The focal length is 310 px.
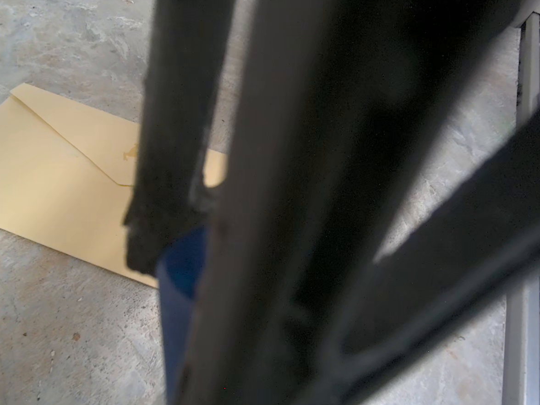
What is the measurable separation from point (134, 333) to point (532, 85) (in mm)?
481

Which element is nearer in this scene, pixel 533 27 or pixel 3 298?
pixel 3 298

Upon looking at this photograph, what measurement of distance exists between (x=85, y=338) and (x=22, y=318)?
0.04 m

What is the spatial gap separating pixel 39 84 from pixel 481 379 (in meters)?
0.36

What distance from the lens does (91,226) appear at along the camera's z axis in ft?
0.57

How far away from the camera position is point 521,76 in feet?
1.43

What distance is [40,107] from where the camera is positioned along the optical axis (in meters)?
0.21

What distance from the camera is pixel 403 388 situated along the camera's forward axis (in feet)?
0.56

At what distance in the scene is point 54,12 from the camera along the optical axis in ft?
0.97

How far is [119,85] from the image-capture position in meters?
0.26

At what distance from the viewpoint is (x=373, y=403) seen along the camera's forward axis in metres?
0.16

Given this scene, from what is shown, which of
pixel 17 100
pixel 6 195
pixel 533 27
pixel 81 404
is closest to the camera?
pixel 81 404

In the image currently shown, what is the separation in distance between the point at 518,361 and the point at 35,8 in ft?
1.55

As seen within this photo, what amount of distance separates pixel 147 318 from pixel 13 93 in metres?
0.19

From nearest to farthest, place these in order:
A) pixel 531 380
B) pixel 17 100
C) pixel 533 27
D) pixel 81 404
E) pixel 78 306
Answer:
pixel 81 404 < pixel 78 306 < pixel 531 380 < pixel 17 100 < pixel 533 27

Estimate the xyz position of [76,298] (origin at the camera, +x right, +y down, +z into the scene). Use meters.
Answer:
(-0.106, 0.049, 0.151)

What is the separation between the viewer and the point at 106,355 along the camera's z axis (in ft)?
0.46

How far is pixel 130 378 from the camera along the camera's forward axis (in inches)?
5.36

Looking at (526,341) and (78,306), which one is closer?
(78,306)

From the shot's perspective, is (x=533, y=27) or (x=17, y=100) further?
(x=533, y=27)

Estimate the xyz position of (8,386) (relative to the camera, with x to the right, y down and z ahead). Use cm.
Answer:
(-12.2, 8.0, 12.0)

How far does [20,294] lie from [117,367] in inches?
2.60

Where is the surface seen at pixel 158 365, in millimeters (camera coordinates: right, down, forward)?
(-57, 78, 143)
